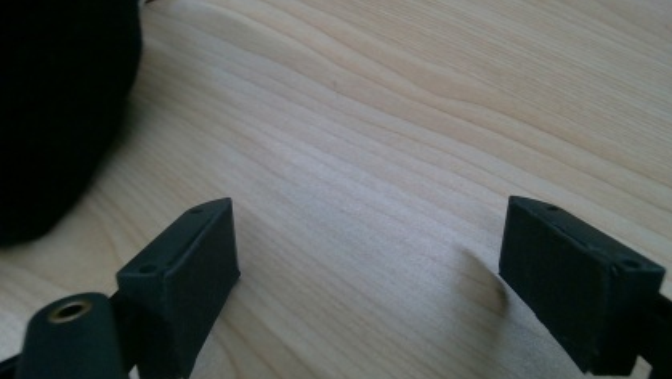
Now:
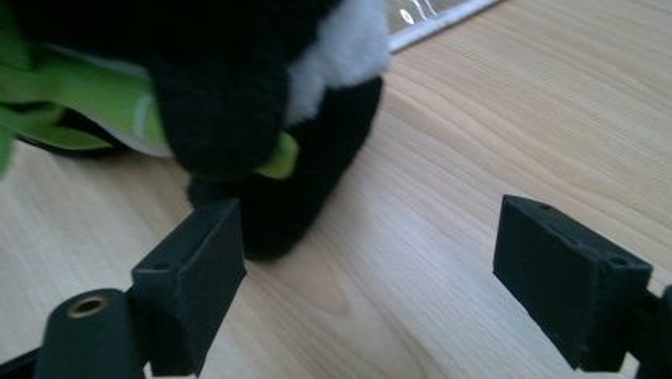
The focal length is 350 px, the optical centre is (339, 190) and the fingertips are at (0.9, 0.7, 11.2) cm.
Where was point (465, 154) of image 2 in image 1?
[309, 75]
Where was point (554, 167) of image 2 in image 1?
[415, 77]
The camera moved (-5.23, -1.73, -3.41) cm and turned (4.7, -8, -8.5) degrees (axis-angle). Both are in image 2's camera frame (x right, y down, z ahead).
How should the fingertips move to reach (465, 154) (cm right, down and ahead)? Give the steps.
Match in image 1: (309, 75)
Lens distortion: small
With the camera's turn undone = (309, 75) rotated by (-4.7, 8, 8.5) degrees = (373, 106)
Disparity in x = 373 - 465 = -92 px
Pixels from centre = 373 - 339 = 34 px
Depth = (focal length * move right - pixels from centre * move ahead) / disparity = (350 * (-5.23) - 34 * (-3.41)) / (-92) = (-1830.5 - (-115.94)) / (-92) = -1714.56 / (-92) = 18.6 cm
Right of the camera = (x - centre x) * depth / focal length = (465 - 339) * 18.6 / 350 = 6.7 cm
Down from the camera = (y - centre y) * depth / focal length = (154 - 190) * 18.6 / 350 = -1.9 cm
From the fingertips = (right, down, depth) - fingertips = (6.7, -1.9, 18.6) - (0.9, 0.7, 11.2) = (5.8, -2.6, 7.4) cm
Would the fingertips close on that exact spot? no
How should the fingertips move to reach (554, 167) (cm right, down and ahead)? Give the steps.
Match in image 1: (415, 77)
Lens distortion: small
With the camera's turn undone = (415, 77) rotated by (-4.7, 8, 8.5) degrees = (480, 120)
Disparity in x = 480 - 554 = -74 px
Pixels from centre = 480 - 339 = 141 px
Depth = (focal length * move right - pixels from centre * move ahead) / disparity = (350 * (-5.23) - 141 * (-3.41)) / (-74) = (-1830.5 - (-480.81)) / (-74) = -1349.69 / (-74) = 18.2 cm
Right of the camera = (x - centre x) * depth / focal length = (554 - 339) * 18.2 / 350 = 11.2 cm
Down from the camera = (y - centre y) * depth / focal length = (167 - 190) * 18.2 / 350 = -1.2 cm
From the fingertips = (right, down, depth) - fingertips = (11.2, -1.2, 18.2) - (0.9, 0.7, 11.2) = (10.3, -1.9, 7.0) cm
Would the fingertips close on that exact spot? no
